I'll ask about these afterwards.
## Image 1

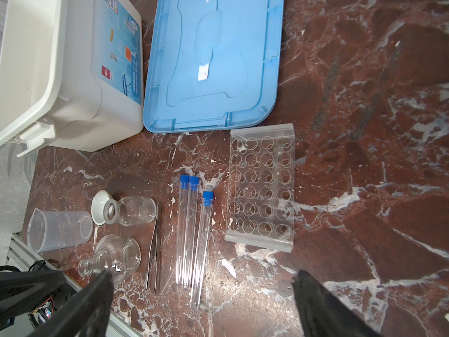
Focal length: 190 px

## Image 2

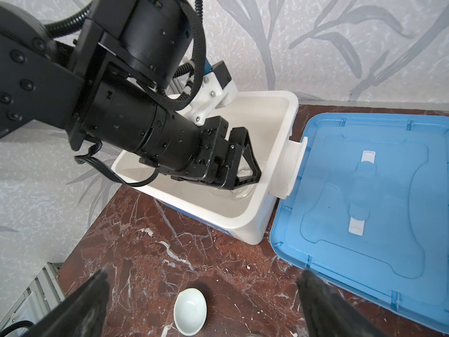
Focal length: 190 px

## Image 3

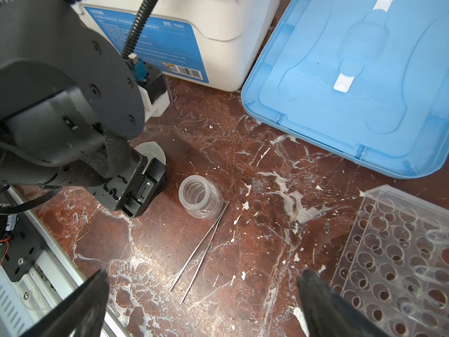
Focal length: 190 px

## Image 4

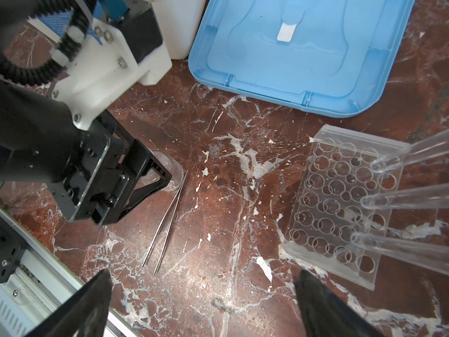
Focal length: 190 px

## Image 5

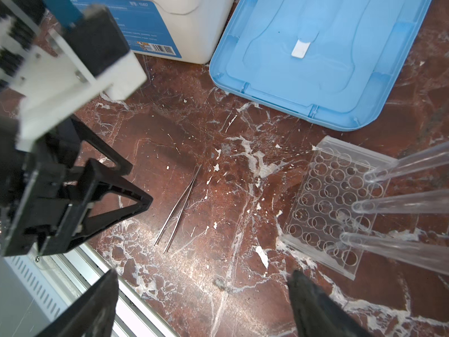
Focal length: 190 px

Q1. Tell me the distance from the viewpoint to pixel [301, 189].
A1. ~27.3 centimeters

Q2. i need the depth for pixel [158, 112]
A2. ~33.3 centimeters

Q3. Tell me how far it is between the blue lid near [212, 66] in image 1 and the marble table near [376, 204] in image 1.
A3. ~28.0 centimeters

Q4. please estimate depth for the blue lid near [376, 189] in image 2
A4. ~37.1 centimeters

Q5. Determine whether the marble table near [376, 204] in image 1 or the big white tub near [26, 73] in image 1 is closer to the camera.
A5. the marble table

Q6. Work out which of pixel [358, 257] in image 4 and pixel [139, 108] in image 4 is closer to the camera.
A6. pixel [358, 257] in image 4

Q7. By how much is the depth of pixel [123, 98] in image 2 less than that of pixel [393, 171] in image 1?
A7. 7.2 centimeters

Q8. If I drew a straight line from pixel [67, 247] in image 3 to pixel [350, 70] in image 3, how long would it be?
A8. ~49.8 centimeters

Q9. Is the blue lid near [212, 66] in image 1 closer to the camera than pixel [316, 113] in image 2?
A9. yes

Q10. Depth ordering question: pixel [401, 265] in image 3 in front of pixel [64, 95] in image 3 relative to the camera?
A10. no

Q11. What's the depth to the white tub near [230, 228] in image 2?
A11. ~23.5 centimeters

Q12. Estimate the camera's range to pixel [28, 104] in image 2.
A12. ~9.9 centimeters

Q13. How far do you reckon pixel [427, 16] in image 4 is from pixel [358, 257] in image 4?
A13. ~27.5 centimeters

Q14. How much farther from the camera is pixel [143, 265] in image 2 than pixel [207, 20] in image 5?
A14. 16.0 centimeters

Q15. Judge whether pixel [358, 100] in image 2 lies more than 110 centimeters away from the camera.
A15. no

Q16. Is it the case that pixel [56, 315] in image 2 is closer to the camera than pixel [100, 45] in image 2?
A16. yes

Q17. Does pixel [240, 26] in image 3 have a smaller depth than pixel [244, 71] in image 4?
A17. yes

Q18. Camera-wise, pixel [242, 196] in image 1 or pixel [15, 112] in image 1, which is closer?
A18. pixel [242, 196] in image 1

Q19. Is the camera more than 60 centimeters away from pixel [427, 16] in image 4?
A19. no

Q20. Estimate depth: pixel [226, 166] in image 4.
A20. ~26.1 centimeters

